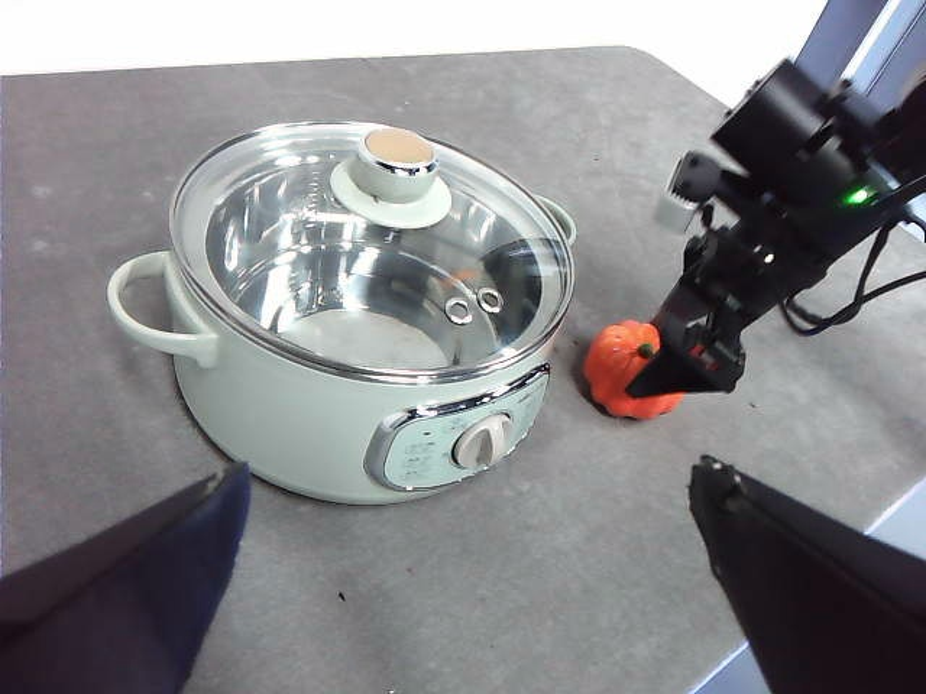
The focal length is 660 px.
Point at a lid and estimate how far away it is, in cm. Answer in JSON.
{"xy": [368, 252], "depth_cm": 50.0}
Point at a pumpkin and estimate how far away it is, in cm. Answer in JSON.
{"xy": [625, 346], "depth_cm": 50.9}
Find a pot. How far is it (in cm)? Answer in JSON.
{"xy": [368, 285], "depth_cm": 52.2}
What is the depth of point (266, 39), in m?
0.817
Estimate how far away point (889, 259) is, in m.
0.815
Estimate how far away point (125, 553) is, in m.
0.092
